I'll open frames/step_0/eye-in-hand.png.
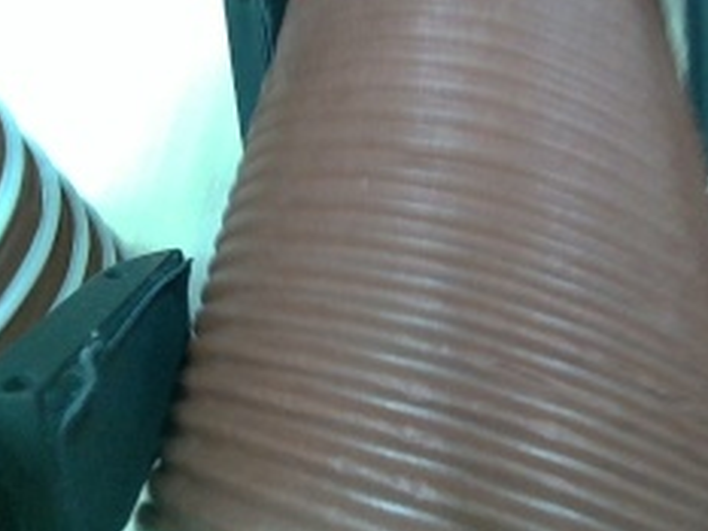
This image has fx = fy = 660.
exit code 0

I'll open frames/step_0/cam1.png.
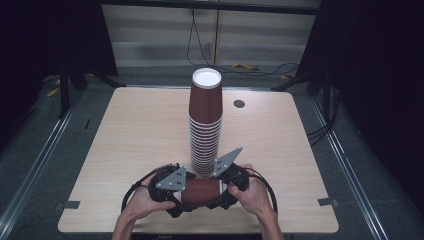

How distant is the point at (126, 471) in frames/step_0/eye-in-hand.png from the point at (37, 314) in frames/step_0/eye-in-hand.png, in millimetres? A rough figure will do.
84
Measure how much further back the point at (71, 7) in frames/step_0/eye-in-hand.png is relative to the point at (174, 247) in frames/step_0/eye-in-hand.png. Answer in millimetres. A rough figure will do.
77
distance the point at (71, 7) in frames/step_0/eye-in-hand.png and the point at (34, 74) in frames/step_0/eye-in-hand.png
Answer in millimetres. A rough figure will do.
41
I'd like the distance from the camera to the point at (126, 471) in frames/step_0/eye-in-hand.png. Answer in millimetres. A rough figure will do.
79
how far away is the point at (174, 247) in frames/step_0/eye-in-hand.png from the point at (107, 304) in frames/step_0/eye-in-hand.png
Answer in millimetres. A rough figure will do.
139
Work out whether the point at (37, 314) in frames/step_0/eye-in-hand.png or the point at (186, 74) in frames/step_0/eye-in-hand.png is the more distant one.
point at (186, 74) in frames/step_0/eye-in-hand.png
